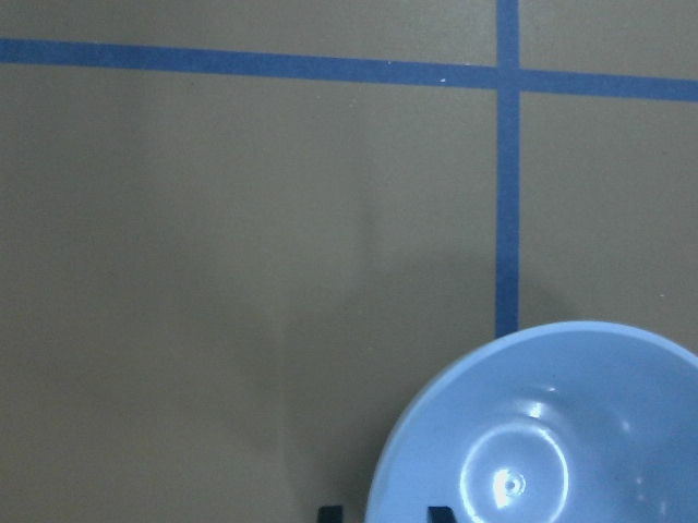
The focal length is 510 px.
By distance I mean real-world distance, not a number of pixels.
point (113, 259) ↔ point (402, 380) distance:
4.8 inches
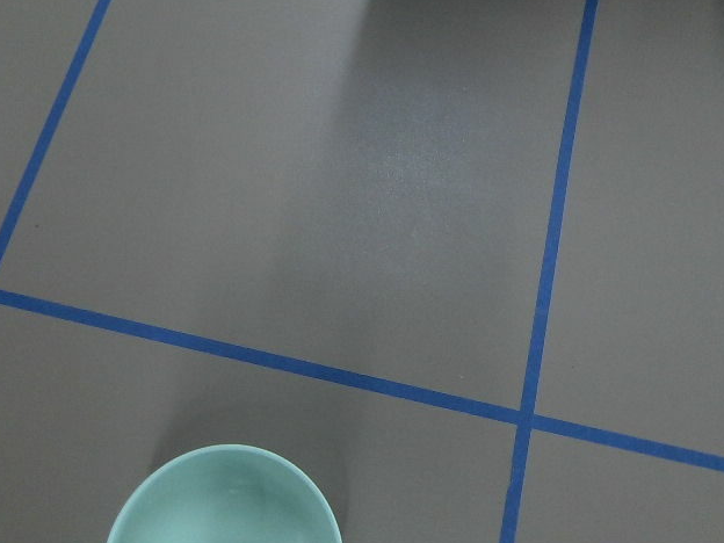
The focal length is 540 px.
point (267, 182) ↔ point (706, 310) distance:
13.6 inches
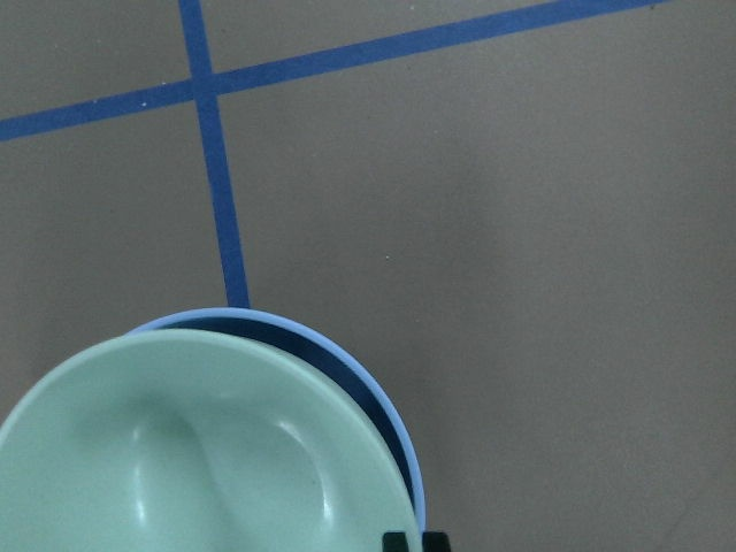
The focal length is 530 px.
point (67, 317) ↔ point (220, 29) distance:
5.8 inches
